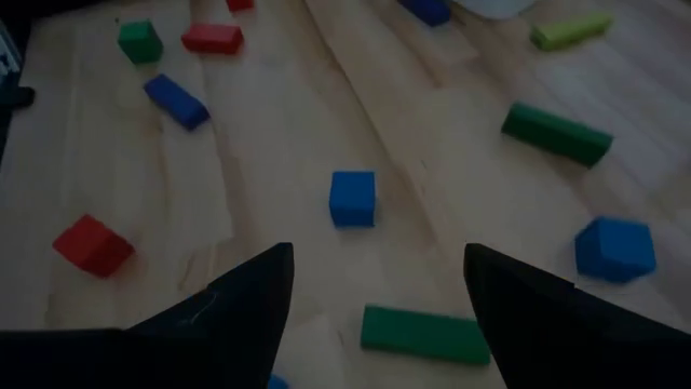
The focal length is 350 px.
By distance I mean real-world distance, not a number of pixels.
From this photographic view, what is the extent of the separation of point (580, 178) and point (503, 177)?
0.058 m

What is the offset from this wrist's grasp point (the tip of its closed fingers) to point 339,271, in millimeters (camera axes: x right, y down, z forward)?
(-17, 34, 137)

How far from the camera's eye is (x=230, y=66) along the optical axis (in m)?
0.375

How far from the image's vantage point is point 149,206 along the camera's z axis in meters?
0.288

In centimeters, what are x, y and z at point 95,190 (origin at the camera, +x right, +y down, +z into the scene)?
(-21.8, -0.5, 30.1)

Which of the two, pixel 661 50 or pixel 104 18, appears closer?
pixel 661 50

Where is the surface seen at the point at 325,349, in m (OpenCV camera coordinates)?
(-0.014, 0.096, 0.221)

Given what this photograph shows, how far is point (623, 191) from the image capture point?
26.1 centimetres

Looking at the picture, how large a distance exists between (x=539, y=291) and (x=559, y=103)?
11.77 inches

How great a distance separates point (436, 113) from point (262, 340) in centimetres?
27.7

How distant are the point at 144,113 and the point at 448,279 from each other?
323 millimetres

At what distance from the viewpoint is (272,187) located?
28.7 cm

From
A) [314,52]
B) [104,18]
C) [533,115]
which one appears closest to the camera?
[533,115]

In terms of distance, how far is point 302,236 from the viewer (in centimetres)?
26.3

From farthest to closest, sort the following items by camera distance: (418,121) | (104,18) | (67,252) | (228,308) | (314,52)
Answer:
(104,18)
(314,52)
(418,121)
(67,252)
(228,308)

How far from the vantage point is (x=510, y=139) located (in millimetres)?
294

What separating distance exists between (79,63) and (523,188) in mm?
487

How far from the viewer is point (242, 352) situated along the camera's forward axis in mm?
68

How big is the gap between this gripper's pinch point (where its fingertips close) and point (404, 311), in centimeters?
12.1

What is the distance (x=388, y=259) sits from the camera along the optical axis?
0.248 metres

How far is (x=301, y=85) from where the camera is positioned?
0.349 meters

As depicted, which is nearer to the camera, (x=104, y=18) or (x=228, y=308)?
(x=228, y=308)

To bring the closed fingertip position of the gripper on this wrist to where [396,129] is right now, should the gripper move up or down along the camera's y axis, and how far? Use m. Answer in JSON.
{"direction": "up", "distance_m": 0.077}

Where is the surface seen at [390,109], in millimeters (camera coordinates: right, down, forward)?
(39, -79, 323)

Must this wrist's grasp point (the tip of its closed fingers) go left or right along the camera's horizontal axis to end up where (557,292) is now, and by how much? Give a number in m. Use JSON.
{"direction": "right", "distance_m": 0.032}

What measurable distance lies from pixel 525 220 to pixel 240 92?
0.931 ft

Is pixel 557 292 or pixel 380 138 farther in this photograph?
pixel 380 138
